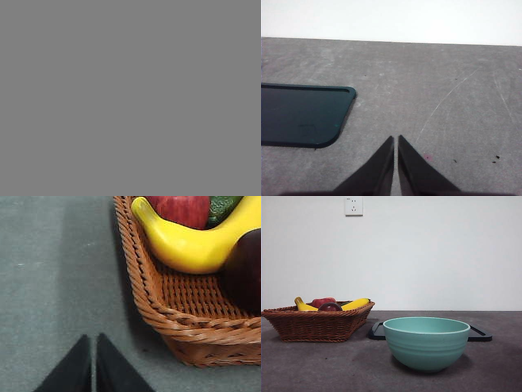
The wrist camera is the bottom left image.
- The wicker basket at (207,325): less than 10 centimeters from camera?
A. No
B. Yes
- A. No
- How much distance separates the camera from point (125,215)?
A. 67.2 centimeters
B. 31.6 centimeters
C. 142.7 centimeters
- B. 31.6 centimeters
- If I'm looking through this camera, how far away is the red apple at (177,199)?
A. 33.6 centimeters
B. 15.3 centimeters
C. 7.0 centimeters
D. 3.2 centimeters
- A. 33.6 centimeters
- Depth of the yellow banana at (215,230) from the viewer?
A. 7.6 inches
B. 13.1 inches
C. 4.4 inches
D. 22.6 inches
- B. 13.1 inches
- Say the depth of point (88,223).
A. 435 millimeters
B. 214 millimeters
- A. 435 millimeters
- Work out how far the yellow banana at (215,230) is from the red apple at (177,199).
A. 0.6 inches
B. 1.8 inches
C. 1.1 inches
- B. 1.8 inches
